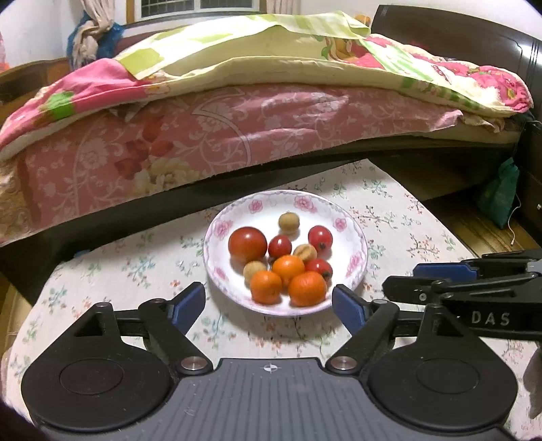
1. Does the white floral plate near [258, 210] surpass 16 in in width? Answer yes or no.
No.
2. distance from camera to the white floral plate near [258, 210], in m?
Approx. 0.335 m.
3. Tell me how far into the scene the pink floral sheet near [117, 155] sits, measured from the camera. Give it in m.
Approx. 0.265 m.
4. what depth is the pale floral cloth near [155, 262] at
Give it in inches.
Approx. 11.5 in.
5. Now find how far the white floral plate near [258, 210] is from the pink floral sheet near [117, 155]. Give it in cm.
Approx. 19.9 cm.
